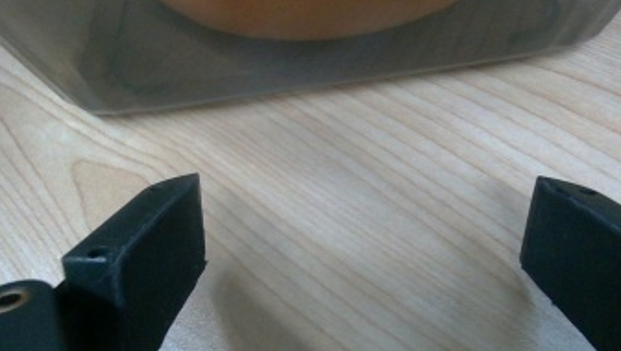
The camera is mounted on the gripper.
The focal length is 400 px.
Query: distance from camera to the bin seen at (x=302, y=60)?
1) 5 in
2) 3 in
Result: 1)
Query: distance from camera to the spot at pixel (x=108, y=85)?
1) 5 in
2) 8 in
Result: 1)
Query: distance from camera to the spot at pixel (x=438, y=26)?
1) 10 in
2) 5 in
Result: 2)
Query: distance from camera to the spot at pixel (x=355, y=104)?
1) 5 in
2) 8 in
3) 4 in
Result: 1)
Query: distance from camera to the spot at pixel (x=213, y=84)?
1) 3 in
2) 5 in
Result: 2)
